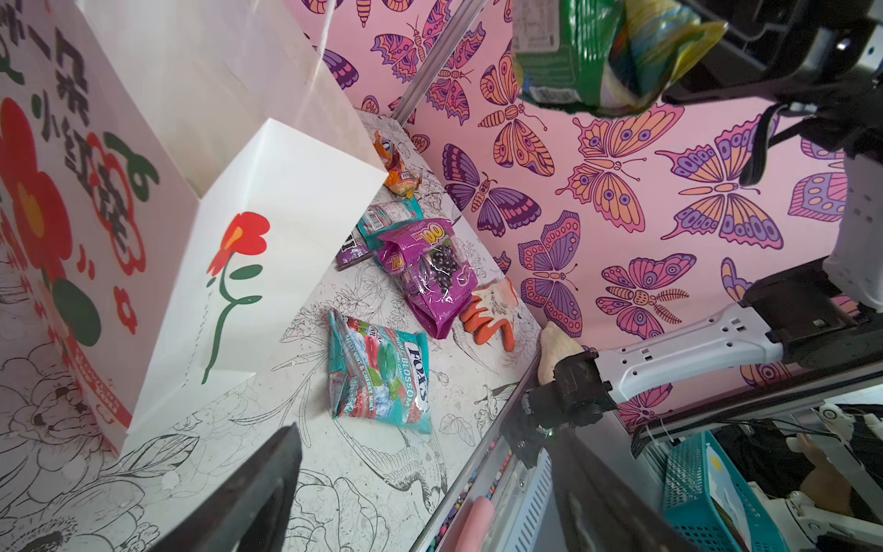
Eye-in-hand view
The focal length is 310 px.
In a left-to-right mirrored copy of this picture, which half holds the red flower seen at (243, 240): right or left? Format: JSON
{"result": "right"}
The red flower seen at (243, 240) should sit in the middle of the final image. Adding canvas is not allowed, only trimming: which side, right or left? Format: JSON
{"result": "right"}
